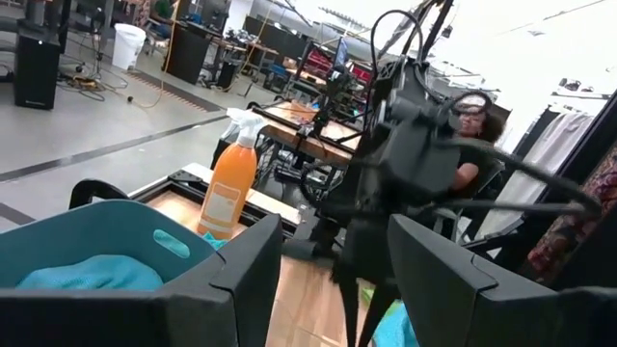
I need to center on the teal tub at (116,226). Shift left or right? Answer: left
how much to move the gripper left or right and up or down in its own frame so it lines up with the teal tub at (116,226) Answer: Left 27.4 centimeters, down 15.3 centimeters
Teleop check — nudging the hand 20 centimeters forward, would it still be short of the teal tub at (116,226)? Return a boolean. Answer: True
